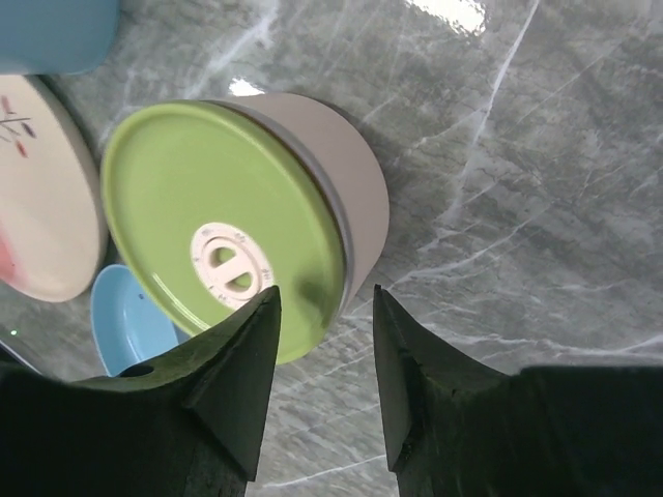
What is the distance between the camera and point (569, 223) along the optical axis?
0.18 metres

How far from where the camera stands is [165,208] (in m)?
0.17

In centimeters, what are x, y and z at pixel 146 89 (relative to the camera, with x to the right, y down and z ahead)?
(-11.4, -9.3, 24.0)

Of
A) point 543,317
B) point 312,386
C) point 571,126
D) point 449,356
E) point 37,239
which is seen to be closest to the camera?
point 449,356

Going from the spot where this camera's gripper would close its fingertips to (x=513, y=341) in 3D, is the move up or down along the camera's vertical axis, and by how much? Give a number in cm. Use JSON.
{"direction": "down", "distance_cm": 3.1}

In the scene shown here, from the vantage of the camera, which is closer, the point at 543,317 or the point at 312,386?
the point at 543,317

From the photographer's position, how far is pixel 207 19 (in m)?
0.21

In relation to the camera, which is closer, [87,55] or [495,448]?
[495,448]

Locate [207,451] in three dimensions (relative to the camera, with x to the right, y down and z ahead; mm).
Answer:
(-24, 38, 74)

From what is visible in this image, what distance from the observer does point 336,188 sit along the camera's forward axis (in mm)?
146

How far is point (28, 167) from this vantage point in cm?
30.1

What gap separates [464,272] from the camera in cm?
20.6

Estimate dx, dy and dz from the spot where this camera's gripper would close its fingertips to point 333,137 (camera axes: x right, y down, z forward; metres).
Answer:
(0.003, -0.063, 0.018)

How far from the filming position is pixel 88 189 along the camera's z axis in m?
0.27

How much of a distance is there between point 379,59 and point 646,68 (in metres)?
0.10

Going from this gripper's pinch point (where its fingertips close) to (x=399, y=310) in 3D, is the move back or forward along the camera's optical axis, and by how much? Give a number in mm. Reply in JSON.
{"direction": "back", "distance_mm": 30}

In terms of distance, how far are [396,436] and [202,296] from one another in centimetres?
12.5

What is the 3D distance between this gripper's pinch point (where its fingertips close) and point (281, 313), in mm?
26

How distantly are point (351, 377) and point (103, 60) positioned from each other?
24.9 centimetres

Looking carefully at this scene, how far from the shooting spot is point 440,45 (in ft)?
0.56

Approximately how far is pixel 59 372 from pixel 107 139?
0.30 meters

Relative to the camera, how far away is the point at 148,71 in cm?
23.4

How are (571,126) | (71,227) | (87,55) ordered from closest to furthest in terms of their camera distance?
(571,126) < (87,55) < (71,227)

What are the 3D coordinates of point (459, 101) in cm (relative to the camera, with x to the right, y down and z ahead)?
(5.2, -6.3, 17.6)

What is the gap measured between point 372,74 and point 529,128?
7.3 cm

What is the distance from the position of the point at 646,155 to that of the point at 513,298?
0.08 metres

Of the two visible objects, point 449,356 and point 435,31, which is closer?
point 449,356
